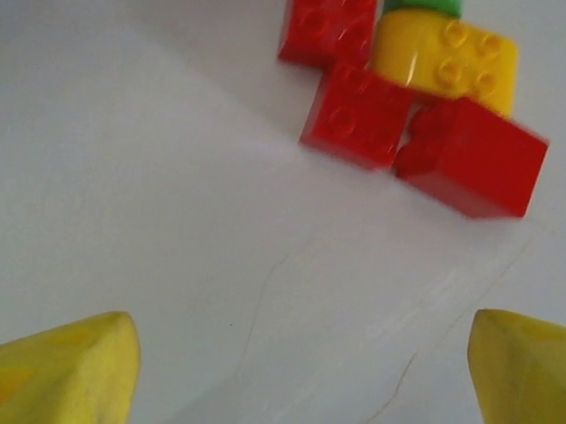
Gripper needs clearance from the yellow brick located at column 430, row 52. Right or left? Left.
If the gripper moves 5 centimetres straight forward, do its fingertips overshoot the position level with the yellow brick located at column 430, row 52? Return a boolean. False
